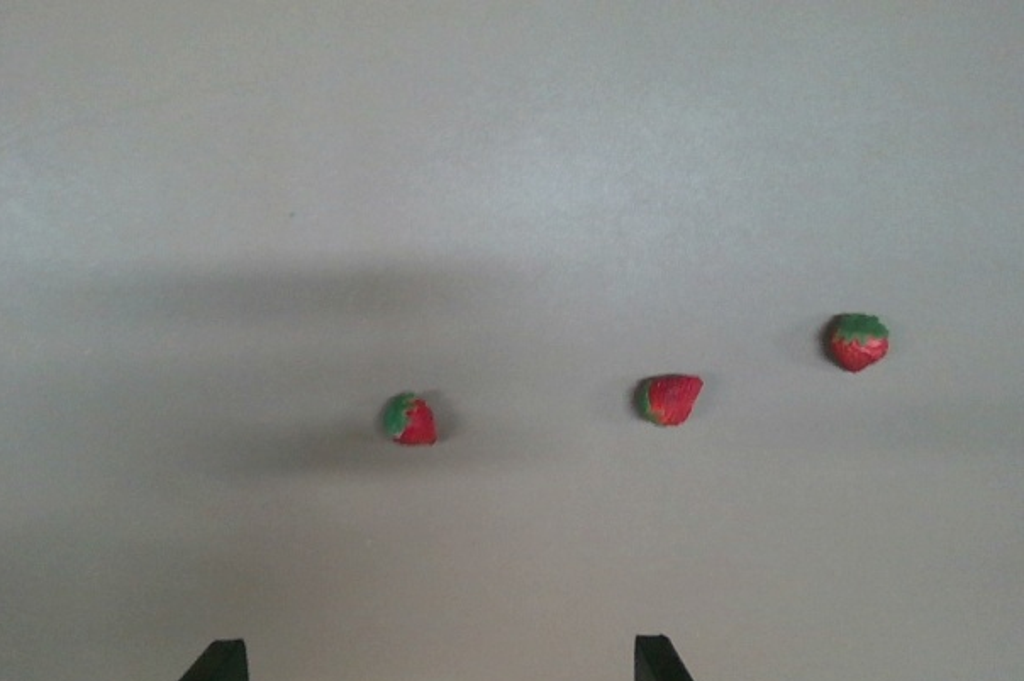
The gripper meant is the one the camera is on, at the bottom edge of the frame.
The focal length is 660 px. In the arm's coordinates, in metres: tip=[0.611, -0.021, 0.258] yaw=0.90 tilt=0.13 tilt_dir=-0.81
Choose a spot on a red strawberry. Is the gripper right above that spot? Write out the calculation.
Red strawberry: at (407, 415)
Where the gripper would land: (471, 403)
Error right in the picture ≈ -0.038 m
Error up in the picture ≈ -0.002 m
Picture right, in the arm's axes = (cos(yaw), sin(yaw)) = (cos(0.90), sin(0.90)) = (0.622, 0.783)
Picture up, in the arm's axes = (-sin(yaw), cos(yaw)) = (-0.783, 0.622)
Move = error right · picture right + error up · picture up = -0.038 · (0.622, 0.783) + (-0.002) · (-0.783, 0.622) = (-0.022, -0.031) m
Goal = tip + move = (0.611, -0.021) + (-0.022, -0.031) = (0.589, -0.052) m
Length of the move = √((-0.022)² + (-0.031)²) = 0.038 m
Lined up (within 0.02 m)? 0.038 ≥ 0.02, so no
